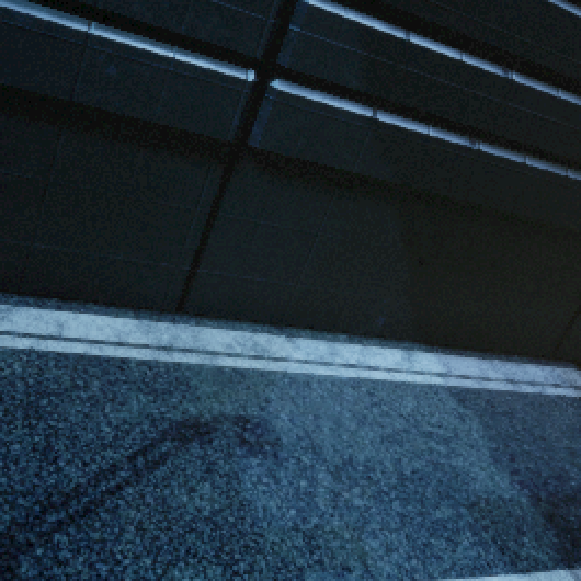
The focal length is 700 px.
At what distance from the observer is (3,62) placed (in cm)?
640

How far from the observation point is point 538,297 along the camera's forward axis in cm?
1012

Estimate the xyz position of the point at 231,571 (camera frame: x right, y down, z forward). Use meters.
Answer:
(-0.40, 2.15, 5.91)

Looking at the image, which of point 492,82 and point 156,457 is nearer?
point 156,457

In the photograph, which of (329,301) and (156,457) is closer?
(156,457)

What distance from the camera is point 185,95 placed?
694cm

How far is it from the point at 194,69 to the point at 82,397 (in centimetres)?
328

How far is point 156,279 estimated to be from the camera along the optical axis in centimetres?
830

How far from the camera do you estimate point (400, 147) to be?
7873mm

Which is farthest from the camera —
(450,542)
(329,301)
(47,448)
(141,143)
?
(329,301)

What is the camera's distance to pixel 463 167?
8.25 meters

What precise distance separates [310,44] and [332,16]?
361 mm

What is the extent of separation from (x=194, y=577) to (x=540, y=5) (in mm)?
6567

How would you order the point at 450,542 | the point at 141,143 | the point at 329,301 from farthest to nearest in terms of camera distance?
1. the point at 329,301
2. the point at 141,143
3. the point at 450,542

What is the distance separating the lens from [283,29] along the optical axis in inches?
275

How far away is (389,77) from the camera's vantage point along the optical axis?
24.1 ft

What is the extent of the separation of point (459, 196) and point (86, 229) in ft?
14.1

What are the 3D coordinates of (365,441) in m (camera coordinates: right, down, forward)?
(0.86, 1.59, 7.78)

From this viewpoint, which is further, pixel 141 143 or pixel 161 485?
pixel 141 143

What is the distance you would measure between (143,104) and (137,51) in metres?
0.52

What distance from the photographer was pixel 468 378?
9660 millimetres

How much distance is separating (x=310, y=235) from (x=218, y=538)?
365 centimetres

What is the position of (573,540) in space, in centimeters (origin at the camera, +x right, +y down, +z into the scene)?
(305, 263, 748)
